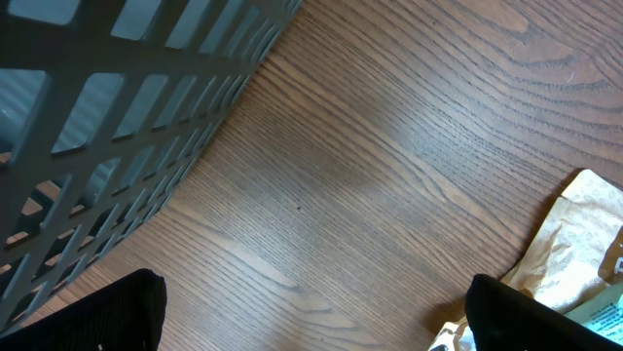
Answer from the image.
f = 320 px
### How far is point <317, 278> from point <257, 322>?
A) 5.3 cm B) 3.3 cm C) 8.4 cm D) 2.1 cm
C)

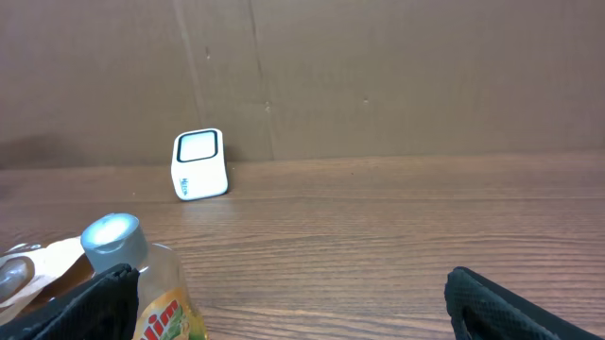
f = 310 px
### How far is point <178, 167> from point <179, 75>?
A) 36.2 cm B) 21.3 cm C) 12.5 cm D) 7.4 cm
B)

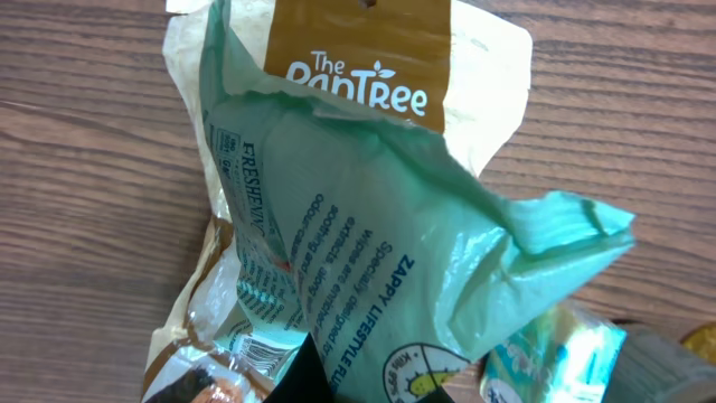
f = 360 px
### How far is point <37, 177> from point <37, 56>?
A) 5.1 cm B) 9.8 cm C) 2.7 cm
A)

